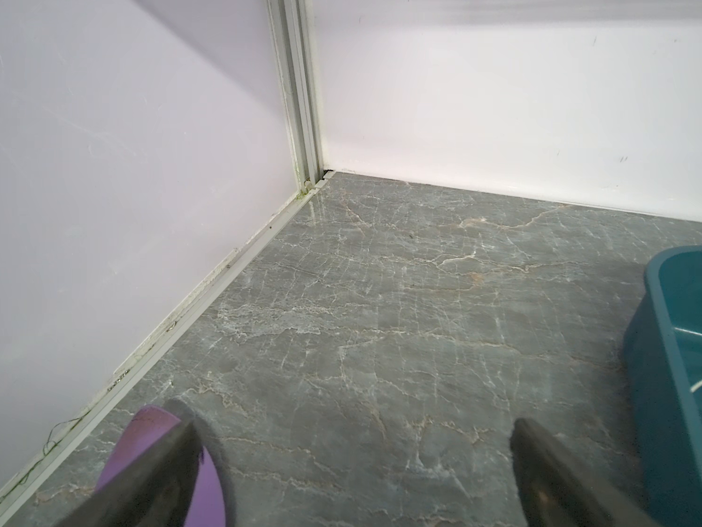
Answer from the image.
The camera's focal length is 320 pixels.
Comparing how far the point at 537,22 and the point at 612,482 are from the camera, the nearer is the point at 612,482.
In this image, the depth of the point at 666,102 is roughly 318 mm.
Between the point at 131,279 and the point at 666,102, the distance is 545 mm.
Between the point at 485,494 and the point at 131,279, the more distant from the lens is the point at 131,279.
Along the camera's viewing axis, the point at 91,352 is 273 mm out.
The real-world distance between the point at 612,482 and the point at 485,494 is approximately 68 mm.
The straight-line distance between the point at 630,33 and the point at 537,22 is 83 mm.
In camera coordinates, the point at 630,33 has a depth of 302 mm.
